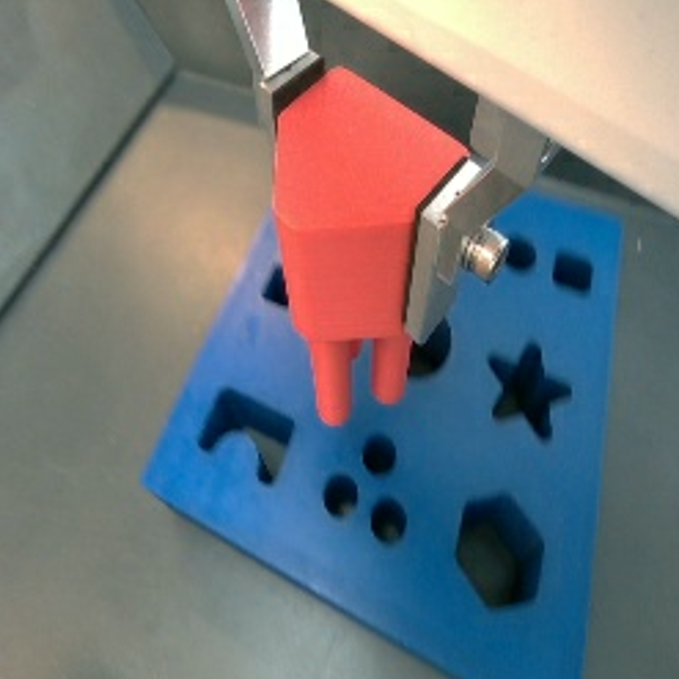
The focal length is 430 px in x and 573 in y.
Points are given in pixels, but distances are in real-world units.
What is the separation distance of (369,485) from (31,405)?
0.861ft

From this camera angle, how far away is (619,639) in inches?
9.19

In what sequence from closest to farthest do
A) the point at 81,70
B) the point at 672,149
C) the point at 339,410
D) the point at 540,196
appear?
the point at 672,149
the point at 339,410
the point at 540,196
the point at 81,70

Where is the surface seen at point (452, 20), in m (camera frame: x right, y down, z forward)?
(0.019, -0.041, 0.073)

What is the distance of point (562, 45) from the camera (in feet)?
0.205

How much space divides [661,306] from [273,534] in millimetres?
296

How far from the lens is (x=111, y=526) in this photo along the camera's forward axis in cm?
27.7

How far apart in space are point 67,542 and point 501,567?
0.273 meters

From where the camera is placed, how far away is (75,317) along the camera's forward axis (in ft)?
1.126

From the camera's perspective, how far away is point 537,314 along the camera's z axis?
0.256 m

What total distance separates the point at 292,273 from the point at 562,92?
2.94 inches

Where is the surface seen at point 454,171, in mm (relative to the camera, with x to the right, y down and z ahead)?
(31, -34, 114)

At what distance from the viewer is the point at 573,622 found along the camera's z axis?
19.4 cm

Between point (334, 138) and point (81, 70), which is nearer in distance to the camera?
point (334, 138)

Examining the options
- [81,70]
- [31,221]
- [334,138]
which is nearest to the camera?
[334,138]

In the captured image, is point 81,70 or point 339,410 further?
point 81,70

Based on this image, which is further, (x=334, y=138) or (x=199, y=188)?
(x=199, y=188)

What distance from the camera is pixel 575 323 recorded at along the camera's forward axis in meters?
0.252

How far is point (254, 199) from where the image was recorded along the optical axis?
379 millimetres

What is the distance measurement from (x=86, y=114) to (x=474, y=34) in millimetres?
439

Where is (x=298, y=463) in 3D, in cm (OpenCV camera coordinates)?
(-2.2, 5.0, 23.3)

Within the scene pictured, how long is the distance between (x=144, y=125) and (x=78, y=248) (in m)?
0.123

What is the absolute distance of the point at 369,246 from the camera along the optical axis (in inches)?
4.40
